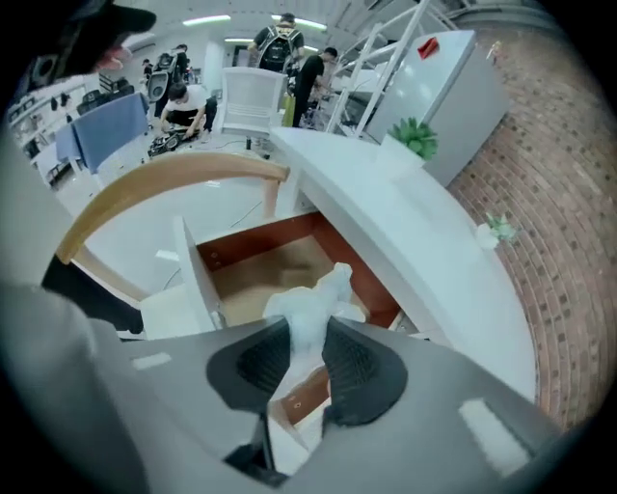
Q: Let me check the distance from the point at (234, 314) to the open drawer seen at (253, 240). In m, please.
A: 0.143 metres
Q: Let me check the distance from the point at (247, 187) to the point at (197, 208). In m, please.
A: 0.441 metres
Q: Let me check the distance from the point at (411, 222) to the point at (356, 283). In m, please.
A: 0.232 metres
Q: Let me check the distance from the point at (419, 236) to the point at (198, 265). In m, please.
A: 0.257 metres
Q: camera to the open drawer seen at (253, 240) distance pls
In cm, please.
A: 26.7 centimetres
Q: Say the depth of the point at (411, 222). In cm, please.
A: 12.4 centimetres
